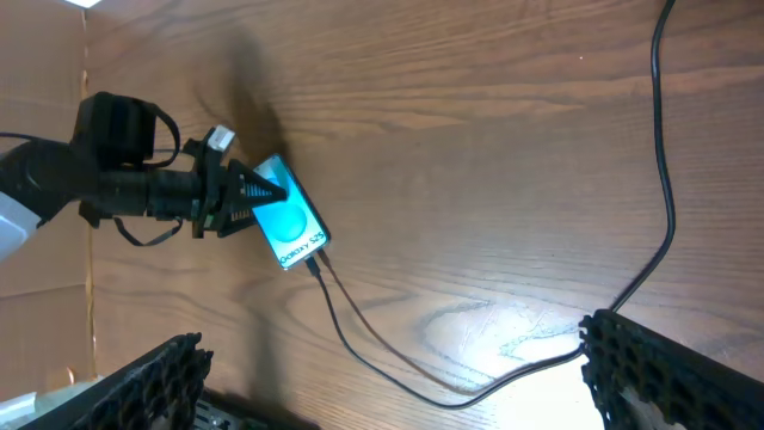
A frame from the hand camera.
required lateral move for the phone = Left.
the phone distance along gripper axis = 37.0 centimeters.
